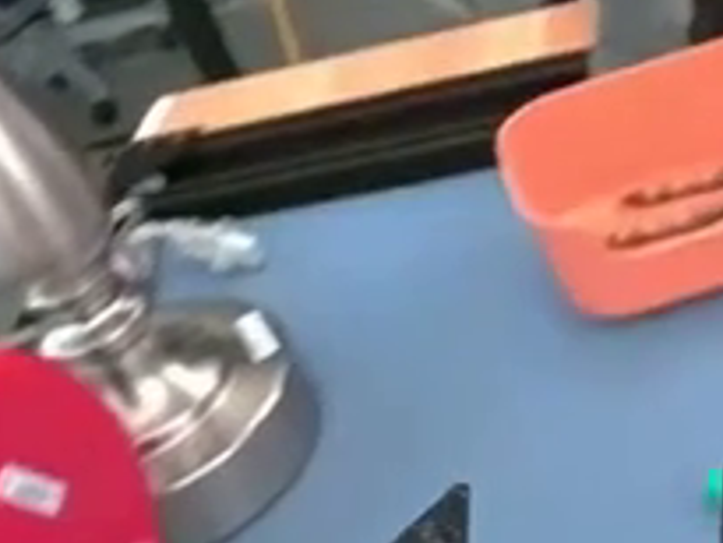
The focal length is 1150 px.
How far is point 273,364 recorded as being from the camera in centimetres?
46.3

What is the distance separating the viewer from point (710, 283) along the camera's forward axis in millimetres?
446

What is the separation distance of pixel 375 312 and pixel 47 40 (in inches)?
111.03

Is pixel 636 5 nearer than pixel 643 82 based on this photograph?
No

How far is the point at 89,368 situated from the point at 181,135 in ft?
0.941

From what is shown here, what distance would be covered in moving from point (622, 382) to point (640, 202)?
0.112 meters

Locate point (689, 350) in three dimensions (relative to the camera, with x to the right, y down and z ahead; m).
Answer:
(0.128, 0.031, 0.433)

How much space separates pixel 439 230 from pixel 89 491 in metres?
0.240

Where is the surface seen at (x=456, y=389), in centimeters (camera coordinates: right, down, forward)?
(4.0, 4.8, 46.3)

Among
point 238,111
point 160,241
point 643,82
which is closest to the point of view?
point 643,82

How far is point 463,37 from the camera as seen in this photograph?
2.357 ft

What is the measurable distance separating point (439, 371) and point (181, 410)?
10.6cm

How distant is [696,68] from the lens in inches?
19.34

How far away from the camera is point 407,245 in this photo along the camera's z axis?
1.832 feet

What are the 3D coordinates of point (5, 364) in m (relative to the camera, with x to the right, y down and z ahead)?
(-0.106, 0.028, 0.351)

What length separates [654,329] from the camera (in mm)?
449

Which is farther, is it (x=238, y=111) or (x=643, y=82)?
(x=238, y=111)

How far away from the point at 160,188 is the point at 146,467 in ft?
0.850

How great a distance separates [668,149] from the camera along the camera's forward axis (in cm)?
51.0

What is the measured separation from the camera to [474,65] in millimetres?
683

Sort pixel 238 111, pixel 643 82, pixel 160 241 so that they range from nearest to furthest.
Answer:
pixel 643 82, pixel 160 241, pixel 238 111

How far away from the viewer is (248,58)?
8.751 feet
